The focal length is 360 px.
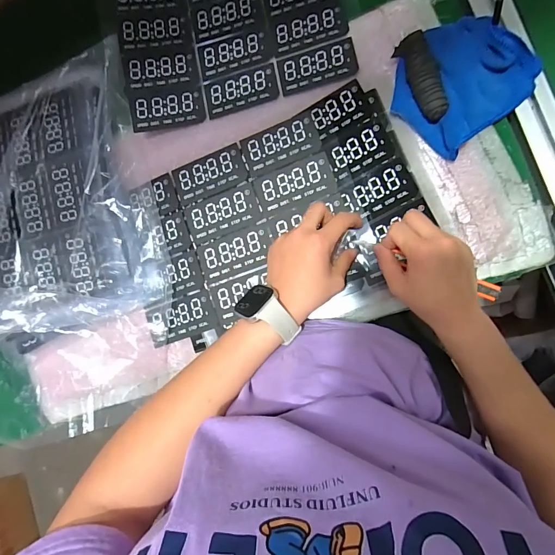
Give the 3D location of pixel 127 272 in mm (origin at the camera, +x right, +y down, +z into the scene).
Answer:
(-188, -6, 448)

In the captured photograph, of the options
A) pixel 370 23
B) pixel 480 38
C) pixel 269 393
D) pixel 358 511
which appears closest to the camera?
pixel 358 511

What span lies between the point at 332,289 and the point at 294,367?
9.1 centimetres

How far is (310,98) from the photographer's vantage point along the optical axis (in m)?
0.417

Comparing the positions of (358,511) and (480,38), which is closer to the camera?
(358,511)

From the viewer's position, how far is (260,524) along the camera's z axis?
0.170 m

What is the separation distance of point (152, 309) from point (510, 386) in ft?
1.280

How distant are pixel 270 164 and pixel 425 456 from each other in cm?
33.7

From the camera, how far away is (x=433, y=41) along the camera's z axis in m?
0.376

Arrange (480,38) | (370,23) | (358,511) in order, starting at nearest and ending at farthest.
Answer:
(358,511), (480,38), (370,23)

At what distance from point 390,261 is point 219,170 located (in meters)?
0.231

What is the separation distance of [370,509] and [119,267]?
387 millimetres

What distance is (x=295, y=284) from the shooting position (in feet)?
1.138

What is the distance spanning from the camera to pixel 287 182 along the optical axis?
424mm

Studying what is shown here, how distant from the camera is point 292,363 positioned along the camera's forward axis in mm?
320

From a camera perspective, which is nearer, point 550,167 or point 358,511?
point 358,511

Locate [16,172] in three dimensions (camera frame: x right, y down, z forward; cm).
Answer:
(-34.5, -13.9, 47.2)

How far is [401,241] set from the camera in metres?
0.347

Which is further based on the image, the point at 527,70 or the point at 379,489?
the point at 527,70

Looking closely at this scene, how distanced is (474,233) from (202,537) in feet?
1.239

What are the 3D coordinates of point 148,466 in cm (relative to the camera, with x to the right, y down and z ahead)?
(-10.2, 15.0, 28.3)

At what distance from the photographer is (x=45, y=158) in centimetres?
47.0

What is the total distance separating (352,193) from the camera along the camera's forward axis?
1.349ft
